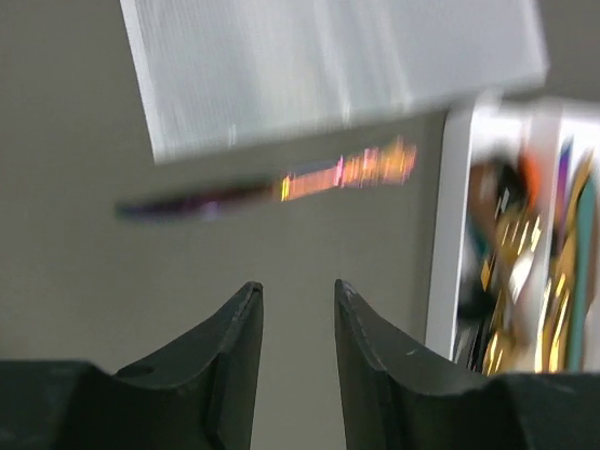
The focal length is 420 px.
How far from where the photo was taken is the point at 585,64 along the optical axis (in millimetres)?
367

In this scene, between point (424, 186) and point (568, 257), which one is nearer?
point (424, 186)

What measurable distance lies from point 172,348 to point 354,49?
0.953 ft

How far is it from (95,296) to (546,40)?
1.347 ft

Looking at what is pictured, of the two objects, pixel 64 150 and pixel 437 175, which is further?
pixel 437 175

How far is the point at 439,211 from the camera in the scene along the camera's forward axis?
0.34m

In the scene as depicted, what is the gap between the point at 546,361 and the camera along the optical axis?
1.174 ft

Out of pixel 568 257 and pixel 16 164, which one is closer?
pixel 16 164

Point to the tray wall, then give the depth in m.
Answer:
[450, 247], 0.322 m

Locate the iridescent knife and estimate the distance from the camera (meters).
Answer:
(267, 190), 0.312 meters

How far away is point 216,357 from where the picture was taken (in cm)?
8.2

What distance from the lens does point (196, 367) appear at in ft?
0.25

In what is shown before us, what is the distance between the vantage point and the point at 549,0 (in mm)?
357

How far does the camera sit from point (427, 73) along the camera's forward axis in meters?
0.34

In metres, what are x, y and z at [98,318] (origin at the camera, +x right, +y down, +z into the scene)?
(-0.141, 0.066, 0.291)

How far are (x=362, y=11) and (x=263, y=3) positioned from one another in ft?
0.25

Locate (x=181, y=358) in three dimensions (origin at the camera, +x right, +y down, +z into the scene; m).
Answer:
(-0.023, 0.026, 0.081)

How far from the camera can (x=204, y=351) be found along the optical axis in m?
0.09

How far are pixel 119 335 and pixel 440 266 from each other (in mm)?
246
